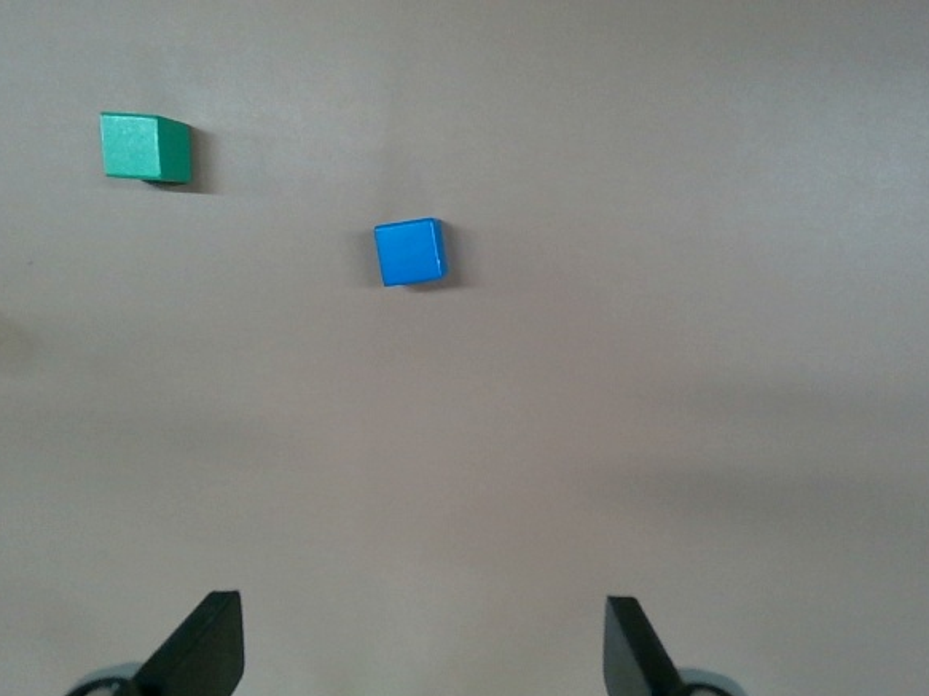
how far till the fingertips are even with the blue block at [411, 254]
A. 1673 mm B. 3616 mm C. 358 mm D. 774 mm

C

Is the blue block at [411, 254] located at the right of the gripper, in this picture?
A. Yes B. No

B

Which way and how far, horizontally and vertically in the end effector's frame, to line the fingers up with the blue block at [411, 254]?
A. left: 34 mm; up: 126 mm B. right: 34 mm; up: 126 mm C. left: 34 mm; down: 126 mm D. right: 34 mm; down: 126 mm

A

